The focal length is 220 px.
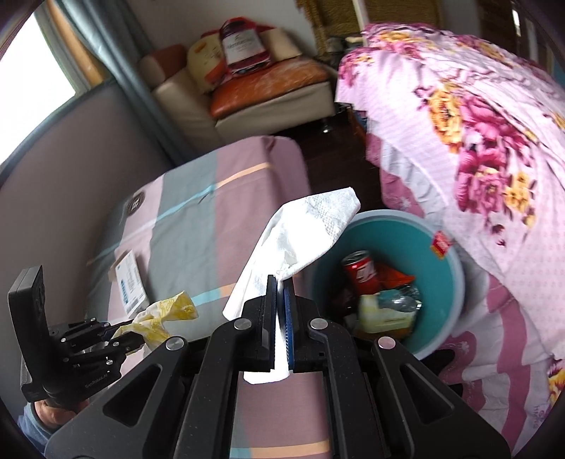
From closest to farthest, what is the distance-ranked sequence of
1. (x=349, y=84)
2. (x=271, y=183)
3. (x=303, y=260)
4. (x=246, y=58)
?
(x=303, y=260) < (x=271, y=183) < (x=349, y=84) < (x=246, y=58)

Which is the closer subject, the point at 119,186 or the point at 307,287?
the point at 307,287

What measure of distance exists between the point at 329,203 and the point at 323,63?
156.1 centimetres

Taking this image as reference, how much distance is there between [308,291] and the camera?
0.928 ft

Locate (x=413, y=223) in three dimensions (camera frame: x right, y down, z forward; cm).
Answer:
(21.2, -0.8, 29.5)

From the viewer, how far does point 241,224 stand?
0.318 meters

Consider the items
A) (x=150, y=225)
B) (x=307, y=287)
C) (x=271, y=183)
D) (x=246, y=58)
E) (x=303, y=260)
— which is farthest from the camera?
(x=246, y=58)

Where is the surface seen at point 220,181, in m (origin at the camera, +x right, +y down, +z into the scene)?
(-0.112, -0.089, 0.397)

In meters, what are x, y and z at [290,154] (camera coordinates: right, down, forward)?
(0.029, -0.189, 0.535)

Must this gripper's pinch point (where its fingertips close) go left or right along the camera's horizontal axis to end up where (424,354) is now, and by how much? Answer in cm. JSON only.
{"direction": "right", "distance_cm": 17.5}

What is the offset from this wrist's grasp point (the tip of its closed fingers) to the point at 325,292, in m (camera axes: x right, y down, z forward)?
(0.080, 0.075, 0.231)

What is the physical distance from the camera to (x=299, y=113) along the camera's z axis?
1.042 metres

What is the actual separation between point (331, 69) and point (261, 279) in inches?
57.59

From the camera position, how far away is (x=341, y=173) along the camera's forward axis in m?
1.038

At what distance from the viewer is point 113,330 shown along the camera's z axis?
16.3 cm

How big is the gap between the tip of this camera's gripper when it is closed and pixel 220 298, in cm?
16.1

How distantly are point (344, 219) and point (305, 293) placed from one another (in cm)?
17.4

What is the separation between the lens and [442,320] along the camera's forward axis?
0.226 metres

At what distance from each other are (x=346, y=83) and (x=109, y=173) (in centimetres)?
98.4

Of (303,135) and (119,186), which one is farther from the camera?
(303,135)

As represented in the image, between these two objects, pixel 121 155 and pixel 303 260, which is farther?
pixel 121 155

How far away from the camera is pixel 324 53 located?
3.849 feet

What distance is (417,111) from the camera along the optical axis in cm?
30.7

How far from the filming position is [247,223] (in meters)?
0.315

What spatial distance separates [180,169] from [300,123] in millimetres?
836

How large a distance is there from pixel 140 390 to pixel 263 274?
93 mm

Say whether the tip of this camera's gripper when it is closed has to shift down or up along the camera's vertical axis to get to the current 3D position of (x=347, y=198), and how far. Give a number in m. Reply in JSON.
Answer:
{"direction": "up", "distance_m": 0.055}
